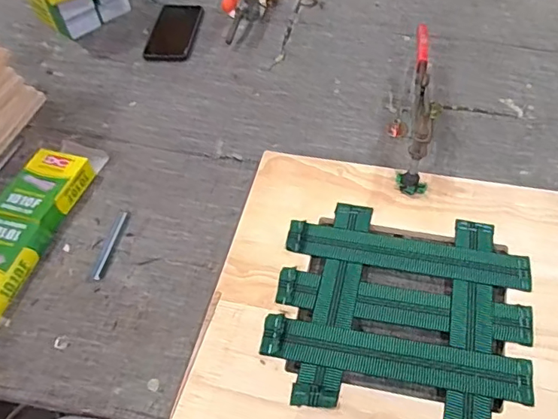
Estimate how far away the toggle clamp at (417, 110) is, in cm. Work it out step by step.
Edge pixels: (427, 29), (400, 191)
True size across the view ≈ 23.5 cm
Size in pixels = sqrt((427 - 400)^2 + (191 - 29)^2) = 164 px
Focal length ≈ 510 px
Depth = focal length * true size / size in pixels = 510 * 23.5 / 164 = 73.1 cm
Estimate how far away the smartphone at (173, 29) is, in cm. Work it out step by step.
Edge pixels: (182, 5), (164, 61)
True size across the view ≈ 10.7 cm
Size in pixels = sqrt((182 - 164)^2 + (61 - 5)^2) = 59 px
Depth = focal length * true size / size in pixels = 510 * 10.7 / 59 = 92.5 cm
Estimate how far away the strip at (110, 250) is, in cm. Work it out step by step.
Edge pixels: (126, 211), (94, 281)
True size across the view ≈ 9.7 cm
Size in pixels = sqrt((126 - 94)^2 + (281 - 211)^2) = 77 px
Depth = focal length * true size / size in pixels = 510 * 9.7 / 77 = 64.2 cm
